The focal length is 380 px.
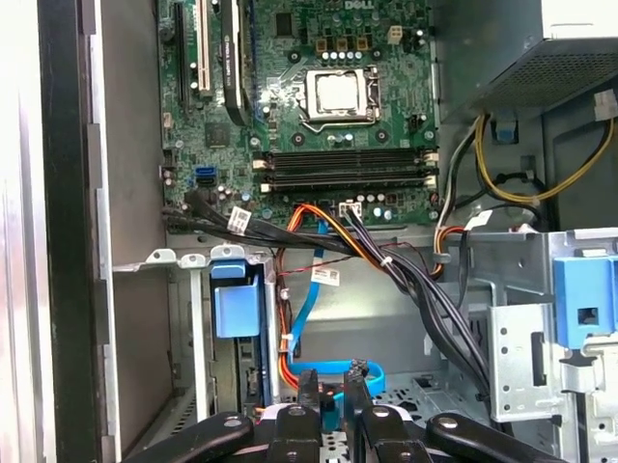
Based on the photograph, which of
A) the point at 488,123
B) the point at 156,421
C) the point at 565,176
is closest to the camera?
the point at 156,421

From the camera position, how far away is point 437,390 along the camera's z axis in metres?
0.344

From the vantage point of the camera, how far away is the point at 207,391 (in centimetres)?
20.2

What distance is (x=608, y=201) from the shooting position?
290mm

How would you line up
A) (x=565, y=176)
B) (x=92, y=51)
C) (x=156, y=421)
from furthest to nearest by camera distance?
(x=565, y=176) > (x=156, y=421) > (x=92, y=51)

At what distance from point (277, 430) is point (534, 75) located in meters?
0.276

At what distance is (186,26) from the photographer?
33.6 centimetres

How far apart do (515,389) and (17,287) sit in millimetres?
406

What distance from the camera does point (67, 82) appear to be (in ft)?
0.589

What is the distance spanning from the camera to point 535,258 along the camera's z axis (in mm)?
214

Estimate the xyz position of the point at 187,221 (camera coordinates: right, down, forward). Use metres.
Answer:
(-0.090, -0.012, 0.286)

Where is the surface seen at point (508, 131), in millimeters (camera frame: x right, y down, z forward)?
(190, -100, 359)

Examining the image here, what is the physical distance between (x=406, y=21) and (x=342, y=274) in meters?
0.240

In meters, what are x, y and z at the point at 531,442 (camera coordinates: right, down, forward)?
(0.131, 0.121, 0.222)

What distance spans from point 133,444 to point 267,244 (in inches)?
6.14

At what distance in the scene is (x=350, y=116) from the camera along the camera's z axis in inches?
13.31

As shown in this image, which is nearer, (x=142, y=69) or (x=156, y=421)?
(x=156, y=421)

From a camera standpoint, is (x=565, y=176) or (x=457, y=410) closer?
(x=457, y=410)

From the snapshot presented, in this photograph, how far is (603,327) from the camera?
192 millimetres

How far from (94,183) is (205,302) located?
81mm

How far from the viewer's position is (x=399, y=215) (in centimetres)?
34.4

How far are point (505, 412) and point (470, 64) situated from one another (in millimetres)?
246

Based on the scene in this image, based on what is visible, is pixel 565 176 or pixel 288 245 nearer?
pixel 288 245
